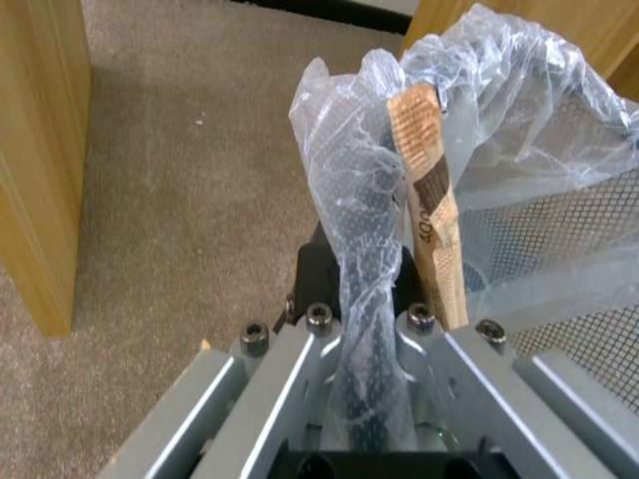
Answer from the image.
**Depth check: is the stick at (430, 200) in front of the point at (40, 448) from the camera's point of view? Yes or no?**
Yes.

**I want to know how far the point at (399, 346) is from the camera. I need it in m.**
Approx. 0.100 m.

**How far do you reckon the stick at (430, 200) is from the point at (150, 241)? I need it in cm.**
Approx. 43.9 cm.

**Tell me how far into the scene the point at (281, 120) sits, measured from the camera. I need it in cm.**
Approx. 66.6 cm.

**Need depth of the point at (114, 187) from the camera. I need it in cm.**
Approx. 47.0 cm.

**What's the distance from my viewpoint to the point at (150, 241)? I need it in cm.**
Approx. 44.8 cm.

